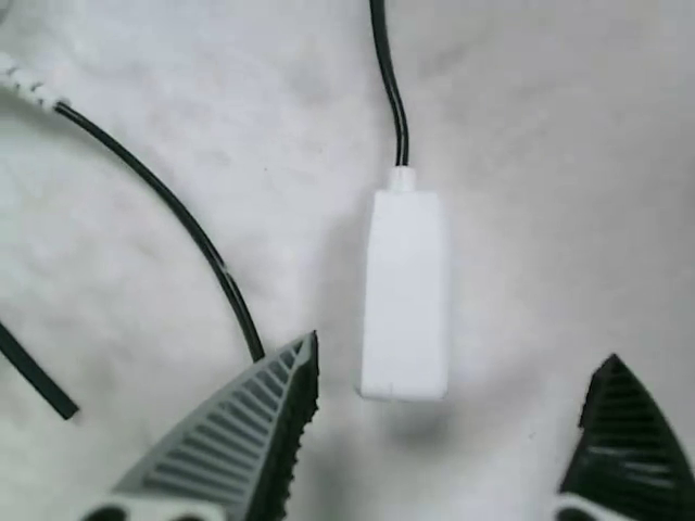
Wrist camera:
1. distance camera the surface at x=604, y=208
5.1 in
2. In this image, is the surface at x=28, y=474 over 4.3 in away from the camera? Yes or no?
yes
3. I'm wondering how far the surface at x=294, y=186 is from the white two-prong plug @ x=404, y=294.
1.7 in
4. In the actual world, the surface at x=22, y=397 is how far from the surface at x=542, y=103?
7.1 in
